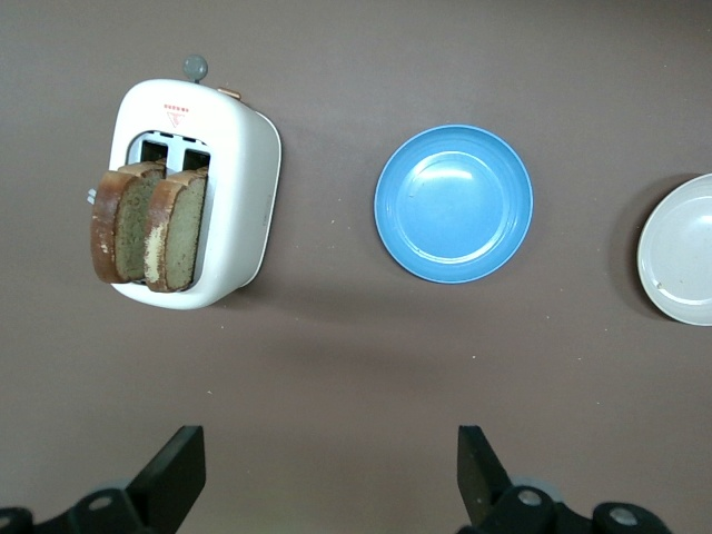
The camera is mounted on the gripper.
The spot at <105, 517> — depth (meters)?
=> 0.10
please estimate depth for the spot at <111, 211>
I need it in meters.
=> 0.34
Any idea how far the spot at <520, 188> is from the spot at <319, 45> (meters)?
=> 0.31
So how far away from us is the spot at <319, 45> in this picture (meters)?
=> 0.54
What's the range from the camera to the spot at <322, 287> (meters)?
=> 0.59
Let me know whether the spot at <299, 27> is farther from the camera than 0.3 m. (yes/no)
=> Yes
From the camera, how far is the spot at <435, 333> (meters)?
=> 0.60
